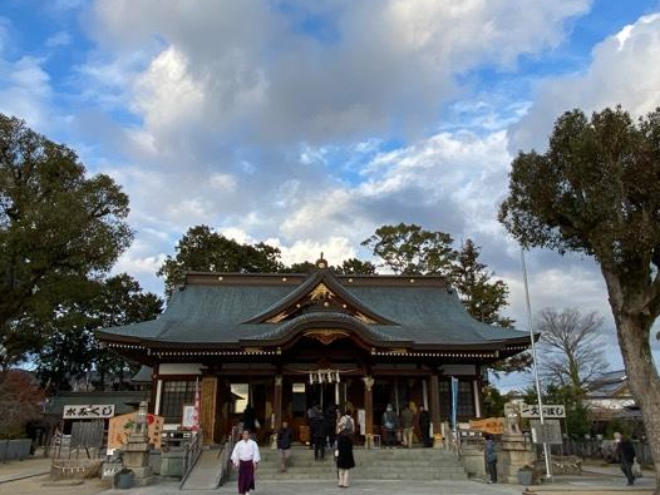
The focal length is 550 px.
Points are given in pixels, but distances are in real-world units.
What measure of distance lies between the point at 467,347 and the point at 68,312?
99.5 feet

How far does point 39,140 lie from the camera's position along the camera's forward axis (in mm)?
14349

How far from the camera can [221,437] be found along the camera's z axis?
2249 centimetres

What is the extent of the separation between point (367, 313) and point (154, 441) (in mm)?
9615

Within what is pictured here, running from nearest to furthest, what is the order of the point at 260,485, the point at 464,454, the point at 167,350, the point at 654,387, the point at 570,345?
the point at 654,387
the point at 260,485
the point at 464,454
the point at 167,350
the point at 570,345

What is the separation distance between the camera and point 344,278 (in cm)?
3015

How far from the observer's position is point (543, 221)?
50.8ft

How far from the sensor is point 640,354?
13224 millimetres

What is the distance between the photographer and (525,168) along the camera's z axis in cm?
1579

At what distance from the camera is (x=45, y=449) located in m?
41.2

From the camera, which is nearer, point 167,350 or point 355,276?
point 167,350

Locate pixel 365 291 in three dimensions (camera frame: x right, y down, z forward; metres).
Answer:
(1.92, 2.35, 29.74)

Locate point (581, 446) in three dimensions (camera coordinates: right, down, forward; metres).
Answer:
(12.88, 10.21, 28.41)

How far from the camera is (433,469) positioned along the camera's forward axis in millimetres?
17608

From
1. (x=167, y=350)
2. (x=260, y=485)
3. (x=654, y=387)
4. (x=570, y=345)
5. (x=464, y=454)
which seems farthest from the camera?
(x=570, y=345)

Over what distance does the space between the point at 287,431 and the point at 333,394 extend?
6868 mm

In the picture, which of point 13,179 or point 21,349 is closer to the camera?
point 13,179

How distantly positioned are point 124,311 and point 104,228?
4195 cm

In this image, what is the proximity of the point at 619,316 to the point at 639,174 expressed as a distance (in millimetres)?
3518

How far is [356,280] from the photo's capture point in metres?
30.2

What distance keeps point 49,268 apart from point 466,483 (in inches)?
508

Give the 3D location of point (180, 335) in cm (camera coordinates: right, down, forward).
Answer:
(-616, 361, 2306)

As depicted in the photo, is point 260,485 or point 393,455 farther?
point 393,455
